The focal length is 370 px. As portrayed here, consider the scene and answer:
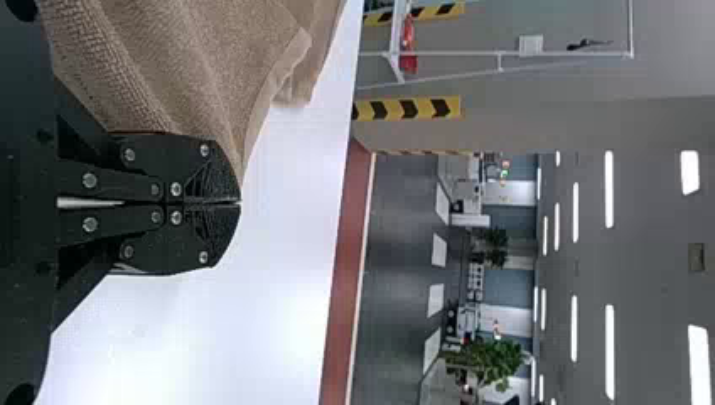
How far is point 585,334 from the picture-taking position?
6648 millimetres

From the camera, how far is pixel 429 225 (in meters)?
6.07

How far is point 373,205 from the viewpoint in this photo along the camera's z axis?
3376 millimetres

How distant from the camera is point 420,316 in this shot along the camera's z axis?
5709mm

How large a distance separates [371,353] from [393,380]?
1.06 meters

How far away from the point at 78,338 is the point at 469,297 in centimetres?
1276.0

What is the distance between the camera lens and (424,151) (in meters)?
2.84

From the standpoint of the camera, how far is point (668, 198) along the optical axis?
374.3cm

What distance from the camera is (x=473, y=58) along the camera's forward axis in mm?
2117

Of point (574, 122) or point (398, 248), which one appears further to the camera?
point (398, 248)

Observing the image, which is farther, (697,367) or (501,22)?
(697,367)

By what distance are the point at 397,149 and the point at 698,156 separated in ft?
8.86

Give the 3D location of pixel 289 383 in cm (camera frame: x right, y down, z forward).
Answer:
(-8.5, 21.1, 42.0)

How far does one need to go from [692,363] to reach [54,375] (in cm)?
433.2

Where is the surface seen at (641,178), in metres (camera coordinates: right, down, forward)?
(3.429, -0.282, 4.464)

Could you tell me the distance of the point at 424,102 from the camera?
2170 mm

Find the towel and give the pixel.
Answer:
[194, 76]
